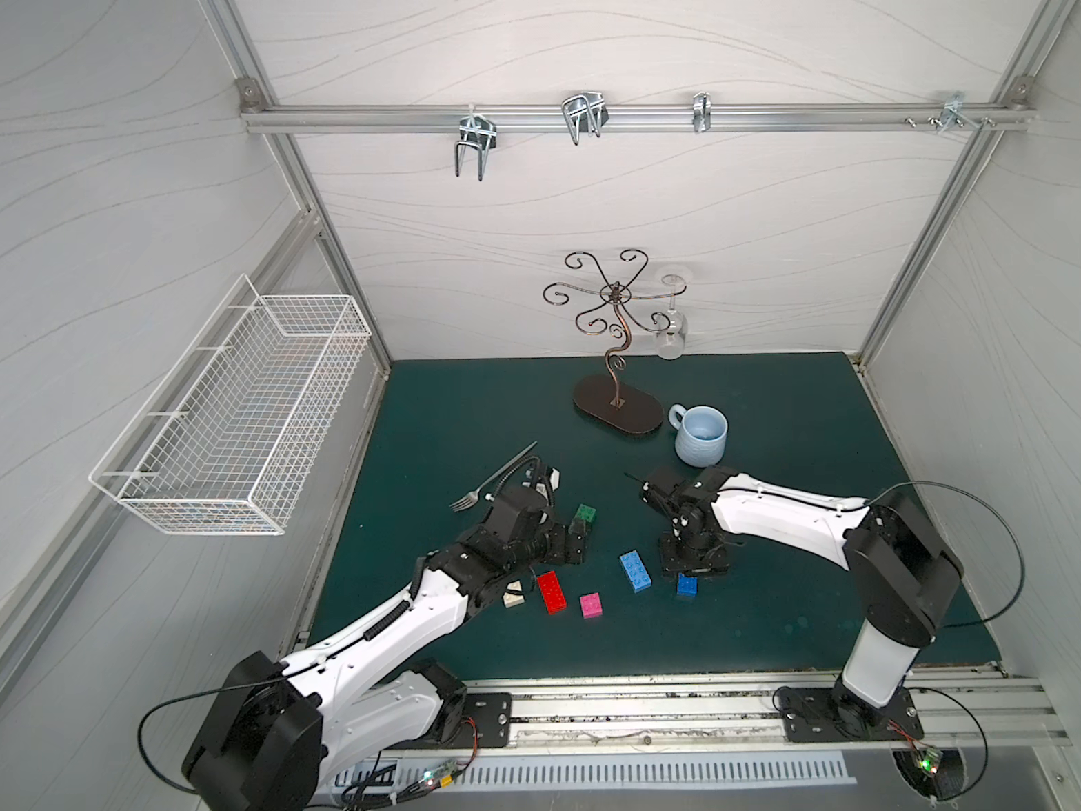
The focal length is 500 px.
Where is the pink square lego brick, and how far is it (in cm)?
(591, 604), 85.0 cm
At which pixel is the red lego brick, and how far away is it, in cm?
(556, 601), 85.1 cm
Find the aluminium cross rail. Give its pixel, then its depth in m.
(560, 116), 0.685 m
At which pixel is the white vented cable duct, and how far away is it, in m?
(398, 774), 0.714 m
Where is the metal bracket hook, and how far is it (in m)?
(953, 112), 0.785 m
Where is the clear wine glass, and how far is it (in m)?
(671, 334), 1.005 m
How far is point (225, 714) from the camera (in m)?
0.418
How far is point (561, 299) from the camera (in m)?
0.872
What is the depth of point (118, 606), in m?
0.572
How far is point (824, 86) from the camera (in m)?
0.823
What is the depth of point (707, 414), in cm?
105.9
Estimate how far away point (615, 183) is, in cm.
91.8
